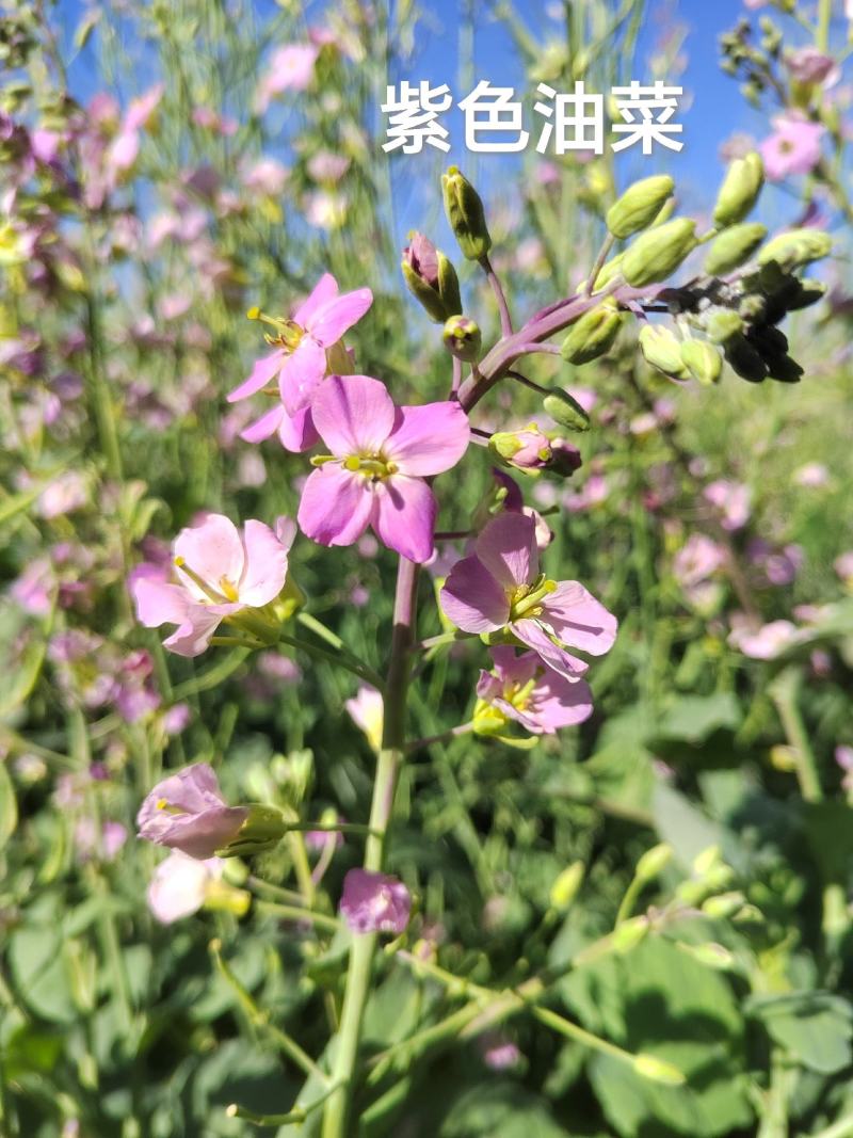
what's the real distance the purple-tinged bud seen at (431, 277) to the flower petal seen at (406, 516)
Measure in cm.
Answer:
That's roughly 2.6 cm.
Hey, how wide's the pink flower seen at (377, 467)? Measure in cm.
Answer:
That'd be about 1.6 cm.
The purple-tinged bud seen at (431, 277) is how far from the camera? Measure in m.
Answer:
It's about 0.111 m away.
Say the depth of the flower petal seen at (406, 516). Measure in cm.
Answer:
Looks like 10.7 cm.
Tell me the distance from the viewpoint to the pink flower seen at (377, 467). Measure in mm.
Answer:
Somewhere near 109 mm.
